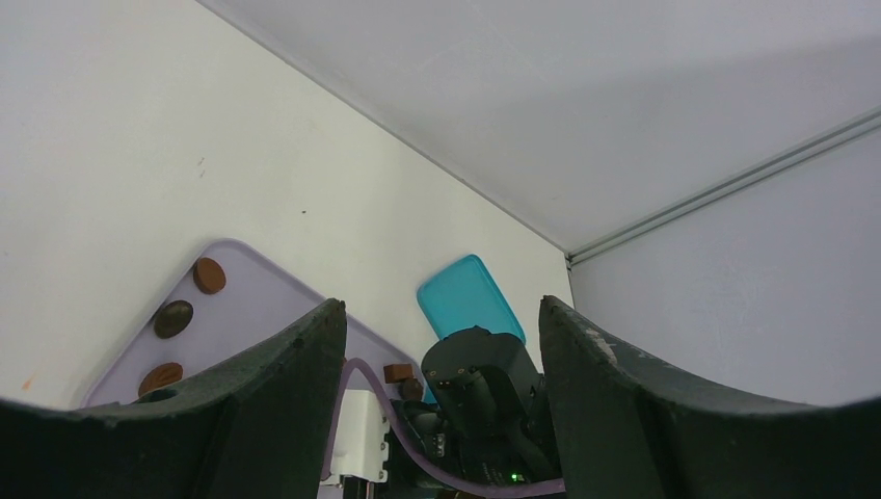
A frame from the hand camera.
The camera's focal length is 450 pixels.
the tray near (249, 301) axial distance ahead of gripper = 17.2 centimeters
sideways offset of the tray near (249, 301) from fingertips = left by 19.9 centimeters
